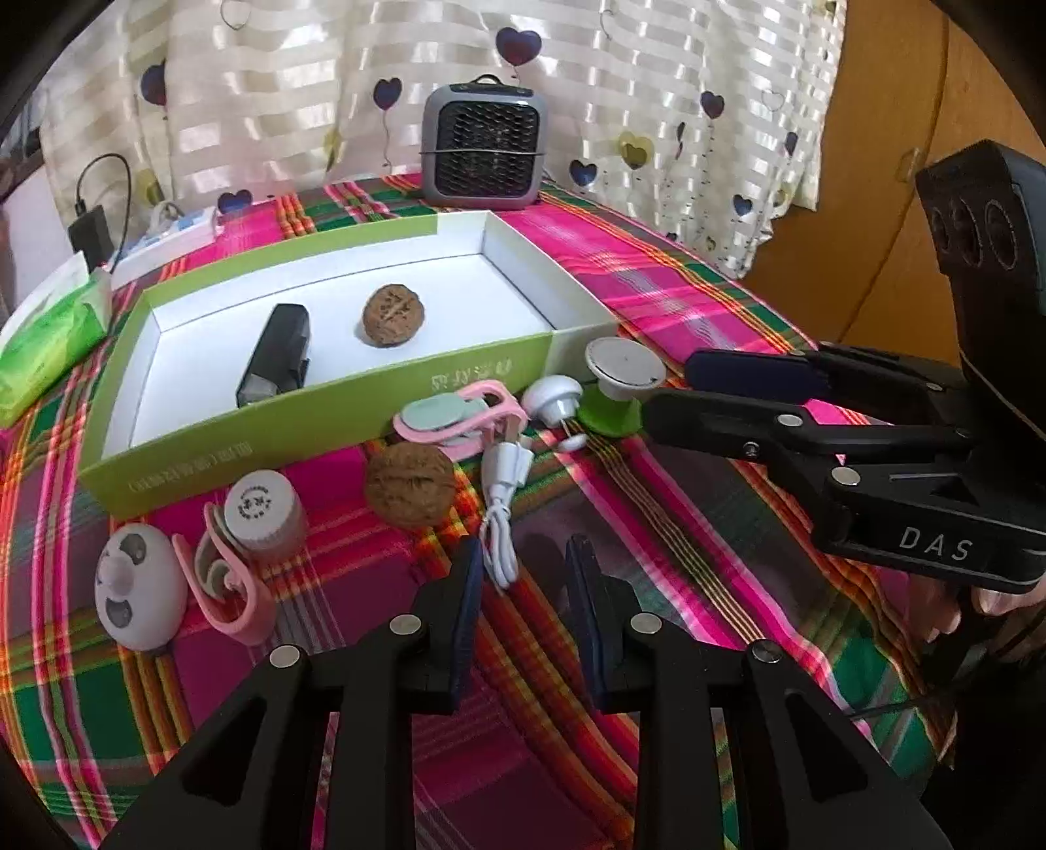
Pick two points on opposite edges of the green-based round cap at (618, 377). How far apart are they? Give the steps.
Physical span ~ 4.2 cm
Endpoints: (592, 430), (636, 342)
Span in pixels = sqrt((636 - 592)**2 + (430 - 342)**2) = 98 px
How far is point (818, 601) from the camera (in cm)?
13.1
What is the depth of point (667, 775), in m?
0.040
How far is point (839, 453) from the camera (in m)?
0.077
